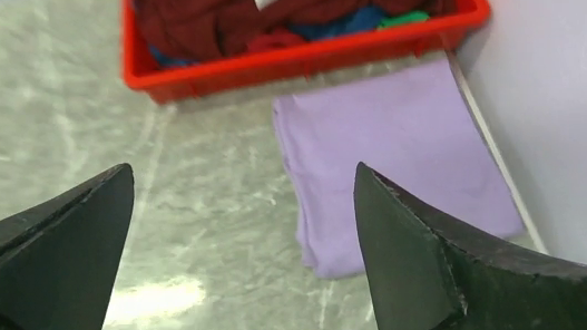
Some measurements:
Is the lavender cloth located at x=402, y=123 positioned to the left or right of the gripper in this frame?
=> Right
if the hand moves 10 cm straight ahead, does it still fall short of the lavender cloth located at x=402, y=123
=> Yep
